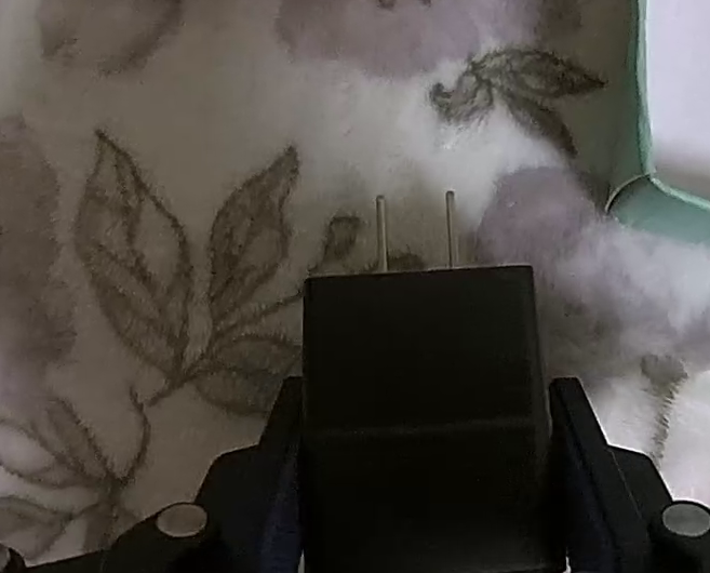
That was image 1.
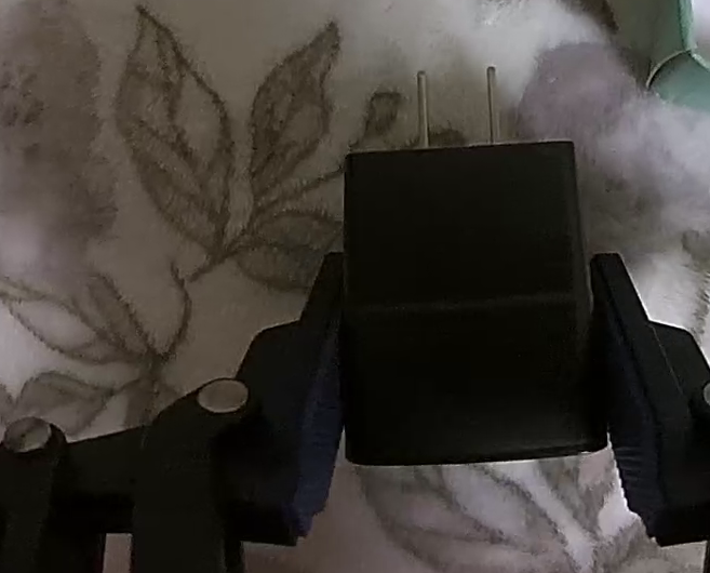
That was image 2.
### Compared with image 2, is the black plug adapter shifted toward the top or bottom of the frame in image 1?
Bottom.

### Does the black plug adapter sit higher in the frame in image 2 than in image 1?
Yes.

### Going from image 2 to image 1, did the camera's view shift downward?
No.

